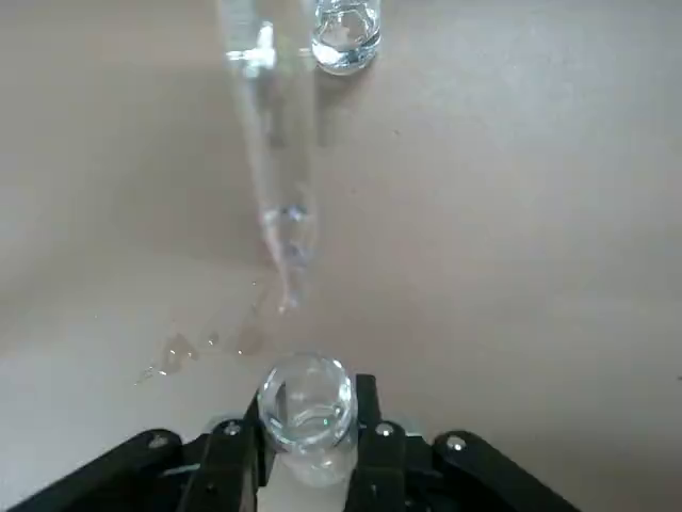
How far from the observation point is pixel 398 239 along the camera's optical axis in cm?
30.6

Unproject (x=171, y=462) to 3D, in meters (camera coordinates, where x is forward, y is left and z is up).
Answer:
(0.101, 0.042, -0.049)

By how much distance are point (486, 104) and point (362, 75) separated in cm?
10.0

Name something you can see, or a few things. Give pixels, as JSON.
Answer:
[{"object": "glass pipette", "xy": [279, 203]}]

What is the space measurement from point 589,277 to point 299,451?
9.95 inches

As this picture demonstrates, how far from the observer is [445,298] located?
0.294 meters

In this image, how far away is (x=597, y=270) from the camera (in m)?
0.288

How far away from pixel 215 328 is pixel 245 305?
28 mm

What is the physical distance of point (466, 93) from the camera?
1.055 feet

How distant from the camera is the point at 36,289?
325 millimetres

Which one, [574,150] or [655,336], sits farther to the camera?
[574,150]

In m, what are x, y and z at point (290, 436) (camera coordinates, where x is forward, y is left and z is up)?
(0.120, 0.015, -0.051)

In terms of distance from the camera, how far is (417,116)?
322 mm

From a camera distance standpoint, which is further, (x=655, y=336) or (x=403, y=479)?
(x=655, y=336)

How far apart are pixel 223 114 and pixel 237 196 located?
73 millimetres

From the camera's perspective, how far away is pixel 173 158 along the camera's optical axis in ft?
1.101

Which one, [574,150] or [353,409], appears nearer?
[353,409]

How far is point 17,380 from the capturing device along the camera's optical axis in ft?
1.027
